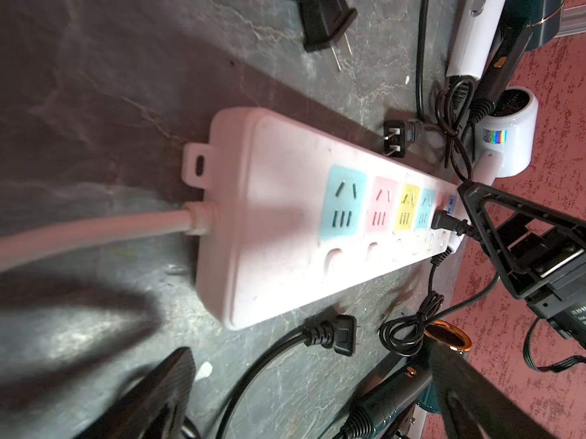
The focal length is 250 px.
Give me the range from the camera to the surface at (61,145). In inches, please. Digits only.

3.0

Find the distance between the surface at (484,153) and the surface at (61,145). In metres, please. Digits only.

0.464

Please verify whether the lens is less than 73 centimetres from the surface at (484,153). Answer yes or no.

yes

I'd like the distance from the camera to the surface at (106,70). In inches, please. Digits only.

3.1

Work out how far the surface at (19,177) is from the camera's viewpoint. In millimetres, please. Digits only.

73

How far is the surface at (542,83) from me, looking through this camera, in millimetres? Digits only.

491

